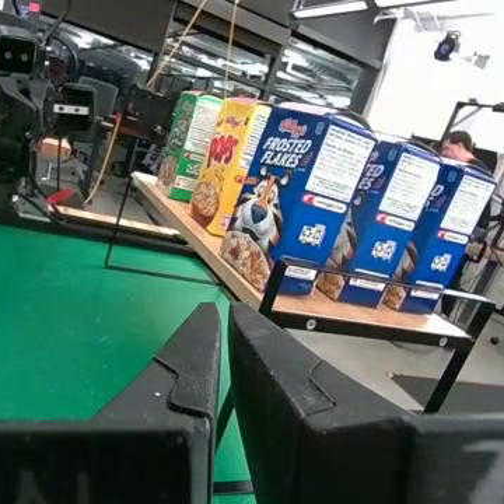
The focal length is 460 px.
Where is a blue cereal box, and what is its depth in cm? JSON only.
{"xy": [398, 179], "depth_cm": 32.3}
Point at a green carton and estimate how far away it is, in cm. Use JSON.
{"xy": [196, 112], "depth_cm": 49.3}
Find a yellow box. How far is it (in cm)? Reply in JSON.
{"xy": [234, 142], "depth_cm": 40.3}
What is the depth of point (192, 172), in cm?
51.5
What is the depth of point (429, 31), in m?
3.90
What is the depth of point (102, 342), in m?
0.45
